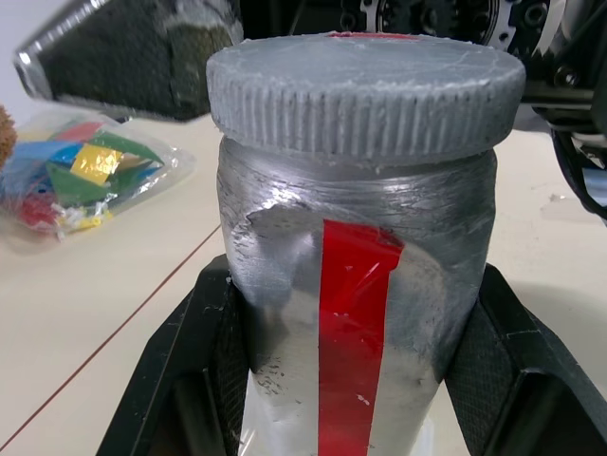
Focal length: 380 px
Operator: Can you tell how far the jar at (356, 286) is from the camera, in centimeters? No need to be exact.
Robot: About 6 cm.
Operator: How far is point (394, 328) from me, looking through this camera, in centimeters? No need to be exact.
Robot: Its depth is about 6 cm.
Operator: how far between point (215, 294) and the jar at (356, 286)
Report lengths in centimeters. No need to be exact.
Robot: They're about 3 cm apart.
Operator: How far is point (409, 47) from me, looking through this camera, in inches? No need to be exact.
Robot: The camera is 3 in from point (409, 47).
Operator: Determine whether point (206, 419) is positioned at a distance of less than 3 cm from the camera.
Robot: no
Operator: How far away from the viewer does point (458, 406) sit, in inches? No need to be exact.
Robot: Its depth is about 3 in.
